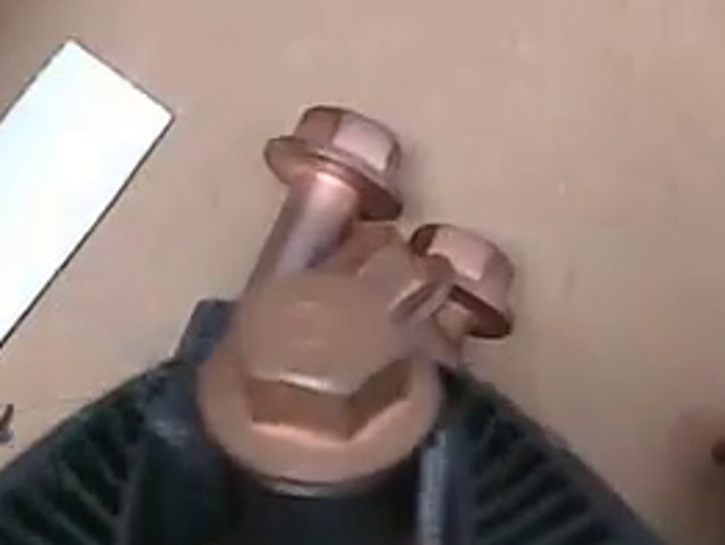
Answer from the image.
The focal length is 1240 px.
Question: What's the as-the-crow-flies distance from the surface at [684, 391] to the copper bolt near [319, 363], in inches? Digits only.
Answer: 3.9

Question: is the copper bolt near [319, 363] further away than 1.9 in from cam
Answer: Yes

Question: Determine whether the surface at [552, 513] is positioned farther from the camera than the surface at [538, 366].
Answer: No

